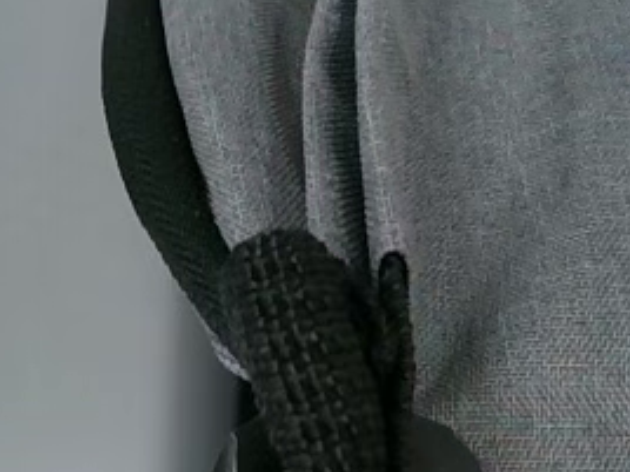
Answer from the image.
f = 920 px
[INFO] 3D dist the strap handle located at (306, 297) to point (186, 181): 0.04 m.
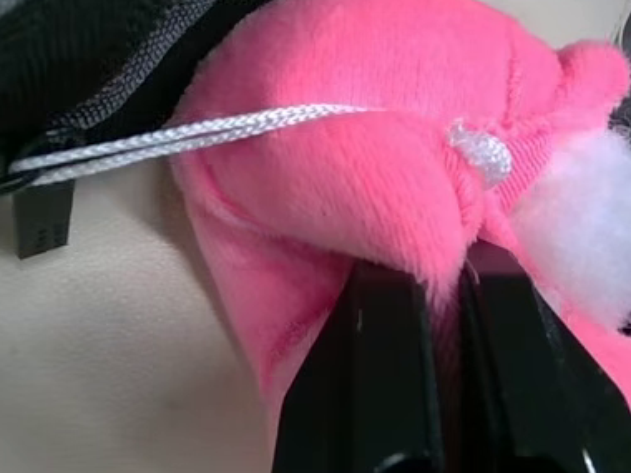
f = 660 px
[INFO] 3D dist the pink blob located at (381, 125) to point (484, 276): 0.02 m.
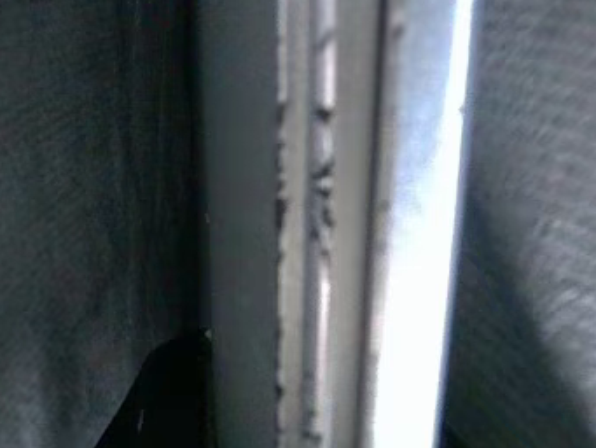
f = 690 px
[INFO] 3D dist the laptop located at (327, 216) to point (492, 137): 0.03 m.
